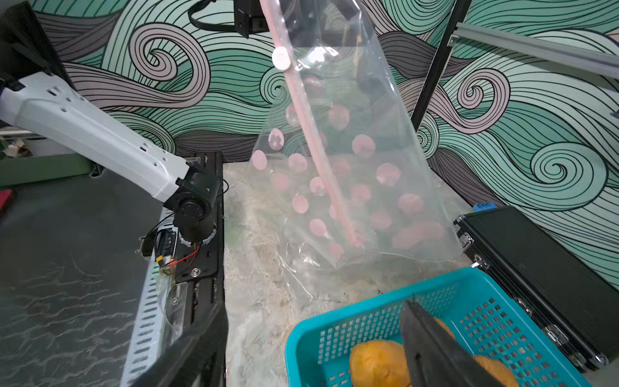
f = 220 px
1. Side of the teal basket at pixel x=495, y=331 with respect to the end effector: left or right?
Right.
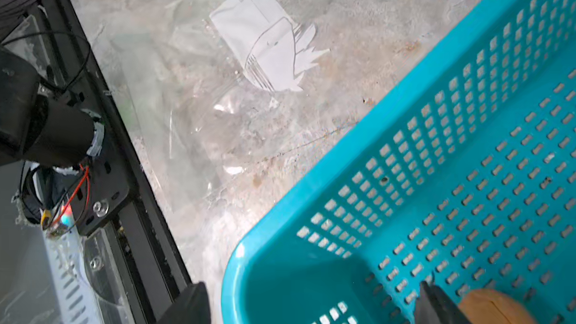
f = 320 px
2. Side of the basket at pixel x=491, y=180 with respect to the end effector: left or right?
Right.
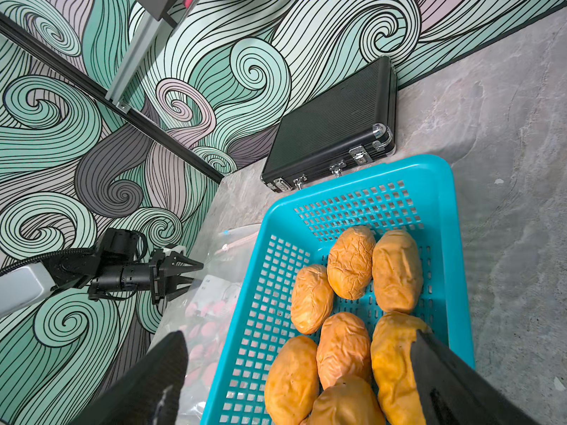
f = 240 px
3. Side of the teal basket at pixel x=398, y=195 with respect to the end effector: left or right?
Right.
